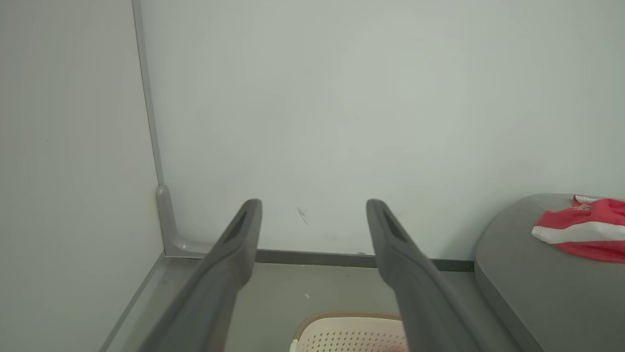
true distance the point at (584, 26) to the cream basket @ (330, 340): 822 millimeters
the cream basket @ (330, 340) vs the point at (335, 141) closest: the cream basket @ (330, 340)
the point at (584, 26) depth from viewpoint: 500 millimeters
distance the grey seat @ (547, 296) to the point at (344, 226): 479 millimeters
the grey seat @ (547, 296) range from camera: 504 millimeters
